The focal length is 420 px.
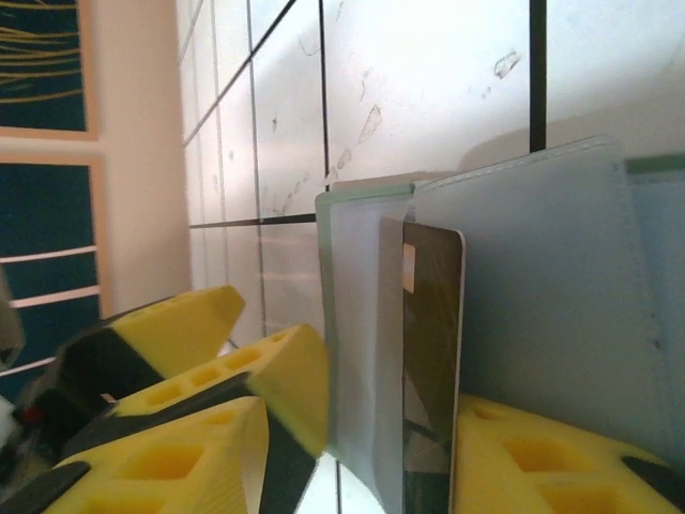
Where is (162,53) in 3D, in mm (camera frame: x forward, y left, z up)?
(561, 241, 279)

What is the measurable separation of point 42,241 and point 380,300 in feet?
1.822

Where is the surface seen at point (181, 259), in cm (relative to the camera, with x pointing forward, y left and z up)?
(58.5, 22.3, 0.3)

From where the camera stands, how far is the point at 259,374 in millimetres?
115

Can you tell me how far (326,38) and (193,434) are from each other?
0.152 meters

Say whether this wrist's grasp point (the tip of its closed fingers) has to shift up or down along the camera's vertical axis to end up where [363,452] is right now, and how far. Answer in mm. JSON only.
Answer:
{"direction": "down", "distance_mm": 29}

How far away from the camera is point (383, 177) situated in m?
0.137

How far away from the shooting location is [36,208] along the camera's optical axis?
1.703ft

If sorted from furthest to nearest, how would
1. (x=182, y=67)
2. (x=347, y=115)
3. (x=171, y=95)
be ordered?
(x=171, y=95) > (x=182, y=67) > (x=347, y=115)

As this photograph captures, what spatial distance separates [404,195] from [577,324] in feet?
0.177

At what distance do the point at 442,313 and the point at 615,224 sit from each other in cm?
3.6

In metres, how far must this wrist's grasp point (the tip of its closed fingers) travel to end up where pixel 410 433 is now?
0.019

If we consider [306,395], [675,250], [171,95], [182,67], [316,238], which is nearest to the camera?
[675,250]

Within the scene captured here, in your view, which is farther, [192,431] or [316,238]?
[316,238]

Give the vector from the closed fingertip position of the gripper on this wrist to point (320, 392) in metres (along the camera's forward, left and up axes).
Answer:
(0.040, 0.009, -0.007)

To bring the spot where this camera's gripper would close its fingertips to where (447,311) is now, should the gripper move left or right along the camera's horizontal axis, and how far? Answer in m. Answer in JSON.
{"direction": "right", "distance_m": 0.020}

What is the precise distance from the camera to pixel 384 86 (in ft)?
0.437

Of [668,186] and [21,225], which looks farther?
[21,225]

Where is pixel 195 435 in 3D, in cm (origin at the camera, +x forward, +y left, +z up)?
(7.2, 2.5, -3.0)

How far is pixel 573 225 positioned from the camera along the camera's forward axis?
7.6 centimetres

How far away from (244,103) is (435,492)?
0.253m

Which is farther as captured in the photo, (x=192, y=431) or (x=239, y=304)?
(x=239, y=304)

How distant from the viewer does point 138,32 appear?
550mm

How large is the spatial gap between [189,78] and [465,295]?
45.4 cm

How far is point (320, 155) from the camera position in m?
0.178

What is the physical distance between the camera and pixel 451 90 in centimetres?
10.7

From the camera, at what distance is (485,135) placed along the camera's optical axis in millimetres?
98
